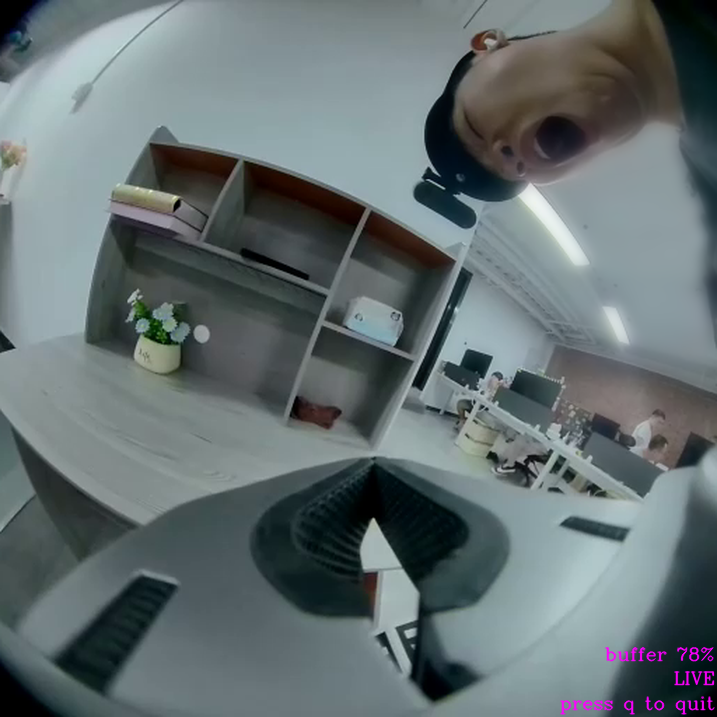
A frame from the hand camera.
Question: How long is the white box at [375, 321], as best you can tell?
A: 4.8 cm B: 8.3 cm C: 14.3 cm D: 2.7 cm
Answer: C

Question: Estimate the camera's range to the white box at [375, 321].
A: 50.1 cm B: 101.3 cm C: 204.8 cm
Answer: A

